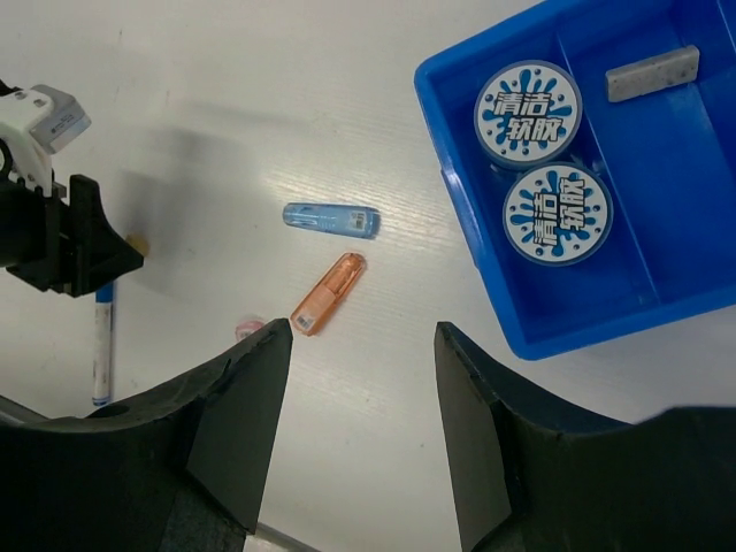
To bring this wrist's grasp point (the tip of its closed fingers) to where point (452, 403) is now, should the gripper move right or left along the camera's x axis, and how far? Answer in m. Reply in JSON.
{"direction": "right", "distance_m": 0.025}

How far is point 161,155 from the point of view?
0.445 metres

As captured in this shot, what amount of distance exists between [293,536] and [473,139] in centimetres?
39.0

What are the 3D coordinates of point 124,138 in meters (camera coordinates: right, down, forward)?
(-0.259, -0.137, 0.457)

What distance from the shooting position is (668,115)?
312mm

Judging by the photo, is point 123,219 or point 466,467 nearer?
point 466,467

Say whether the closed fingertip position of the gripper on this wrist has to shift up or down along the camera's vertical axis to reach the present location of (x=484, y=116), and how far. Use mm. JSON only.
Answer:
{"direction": "up", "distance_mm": 116}

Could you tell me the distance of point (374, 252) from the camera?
0.385 metres

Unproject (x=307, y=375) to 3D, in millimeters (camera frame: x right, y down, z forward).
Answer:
(-64, 93, 410)

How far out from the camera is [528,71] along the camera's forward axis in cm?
27.0

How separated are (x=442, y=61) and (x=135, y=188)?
1.121 ft

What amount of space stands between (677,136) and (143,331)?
1.647 feet

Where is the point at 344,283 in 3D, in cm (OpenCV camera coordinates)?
(-2.9, 0.9, 38.5)

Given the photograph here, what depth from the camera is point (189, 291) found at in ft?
1.455

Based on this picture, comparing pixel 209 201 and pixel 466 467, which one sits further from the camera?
pixel 209 201

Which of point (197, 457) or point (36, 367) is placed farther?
point (36, 367)

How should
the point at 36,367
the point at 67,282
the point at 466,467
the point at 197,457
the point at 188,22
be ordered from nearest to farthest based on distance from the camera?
the point at 197,457
the point at 466,467
the point at 67,282
the point at 188,22
the point at 36,367

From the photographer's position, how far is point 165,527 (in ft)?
0.227

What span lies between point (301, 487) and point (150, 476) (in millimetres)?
399

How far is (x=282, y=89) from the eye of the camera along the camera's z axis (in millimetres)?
402

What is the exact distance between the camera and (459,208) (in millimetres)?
281

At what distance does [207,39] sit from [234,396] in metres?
0.431

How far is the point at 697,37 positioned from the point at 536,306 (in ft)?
0.666

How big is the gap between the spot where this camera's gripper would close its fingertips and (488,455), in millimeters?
76

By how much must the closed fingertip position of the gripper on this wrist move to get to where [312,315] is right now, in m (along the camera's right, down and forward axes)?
(-0.051, 0.018, 0.243)

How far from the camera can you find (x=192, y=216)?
438mm

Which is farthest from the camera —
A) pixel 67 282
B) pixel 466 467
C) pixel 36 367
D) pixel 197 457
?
pixel 36 367
